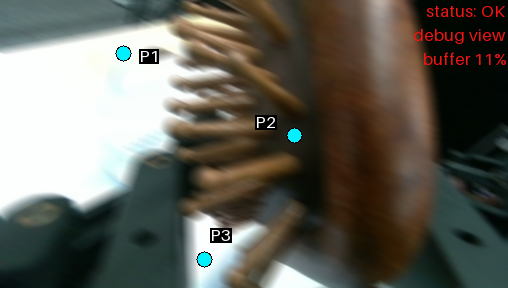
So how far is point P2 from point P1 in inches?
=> 17.3 inches
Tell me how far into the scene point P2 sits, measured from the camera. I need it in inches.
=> 2.7 inches
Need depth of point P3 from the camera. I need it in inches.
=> 11.1 inches
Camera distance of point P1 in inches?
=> 16.5 inches
